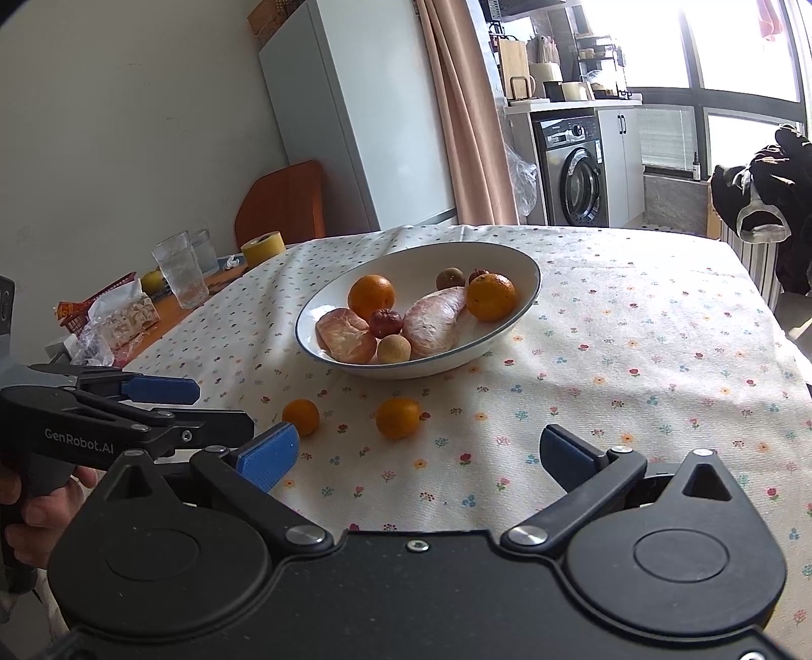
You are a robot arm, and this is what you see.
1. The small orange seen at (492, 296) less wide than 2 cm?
no
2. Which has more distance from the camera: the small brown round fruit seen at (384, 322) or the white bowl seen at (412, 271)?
the white bowl
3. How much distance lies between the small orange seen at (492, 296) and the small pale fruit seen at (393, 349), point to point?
8.7 cm
